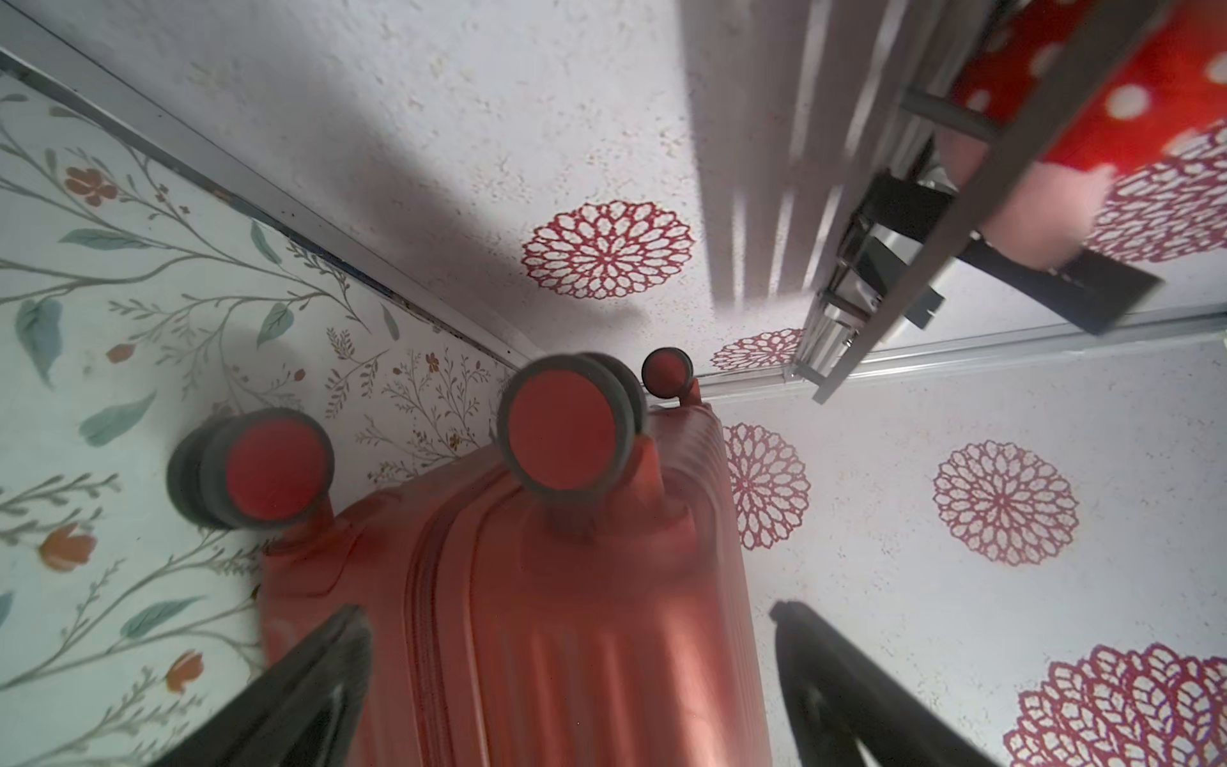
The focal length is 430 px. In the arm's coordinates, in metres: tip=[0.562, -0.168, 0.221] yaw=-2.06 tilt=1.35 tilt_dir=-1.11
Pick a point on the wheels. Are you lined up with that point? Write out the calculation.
Wheels: at (560, 431)
Where the gripper would land, going straight down: (67, 613)
Gap right in the picture ≈ 0.034 m
Gap up in the picture ≈ 0.057 m
Picture right, in the arm's axes = (cos(yaw), sin(yaw)) = (cos(-2.06), sin(-2.06)) = (-0.470, -0.883)
Picture up, in the arm's axes = (-sin(yaw), cos(yaw)) = (0.883, -0.470)
Move = gap right × picture right + gap up × picture up = 0.034 × (-0.470, -0.883) + 0.057 × (0.883, -0.470) = (0.034, -0.057) m
New position = tip + move = (0.562, -0.168) + (0.034, -0.057) = (0.596, -0.225) m
Distance to move = √(0.034² + (-0.057)²) = 0.066 m
Lined up (within 0.02 m)? 0.066 ≥ 0.02, so no
